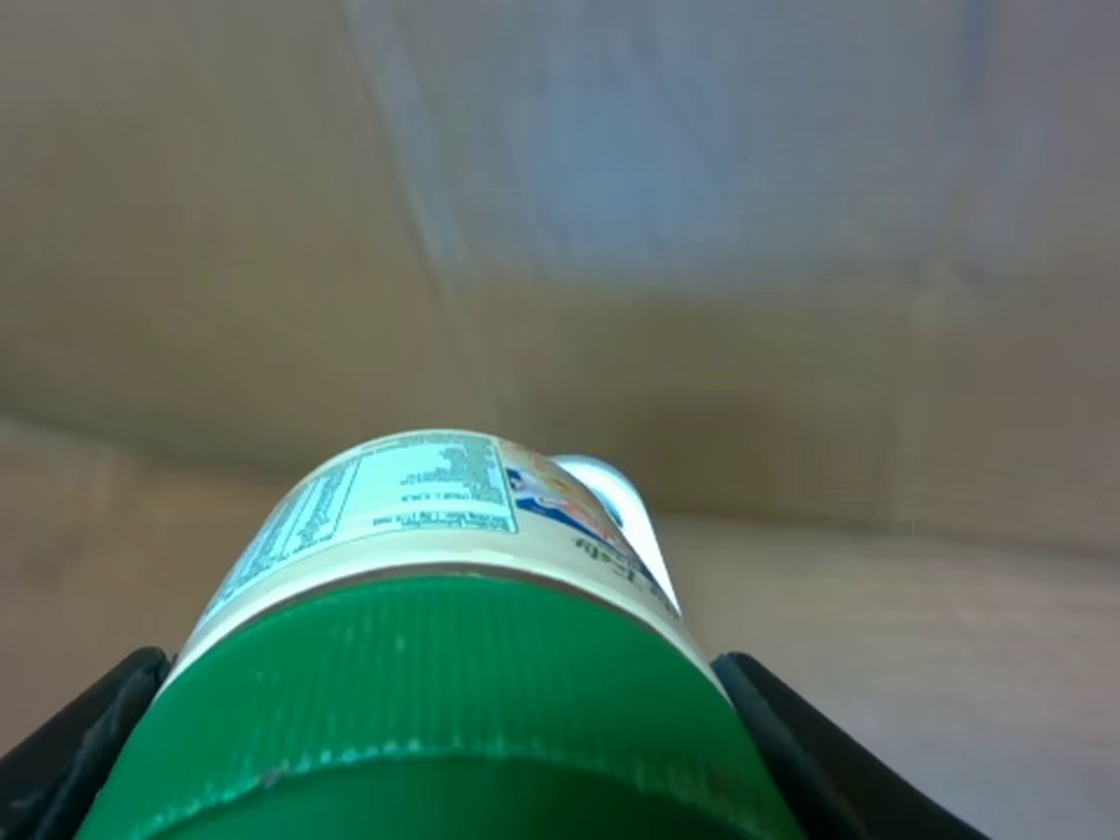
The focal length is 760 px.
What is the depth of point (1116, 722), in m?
0.23
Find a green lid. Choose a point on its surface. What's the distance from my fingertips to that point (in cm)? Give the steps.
Where the fingertips would meet: pixel (462, 694), depth ≈ 9.5 cm
Green lid: pixel (449, 703), depth ≈ 5.9 cm
Ahead = object depth - fingertip depth = 5.9 - 9.5 = -3.6 cm
Right of the fingertips ≈ -0.1 cm
Down from the fingertips ≈ -1.3 cm
Total distance = √(ahead² + right² + down²) = √((-3.6)² + (-0.1)² + (-1.3)²) = 3.8 cm
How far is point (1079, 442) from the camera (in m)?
0.23
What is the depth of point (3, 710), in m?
0.34
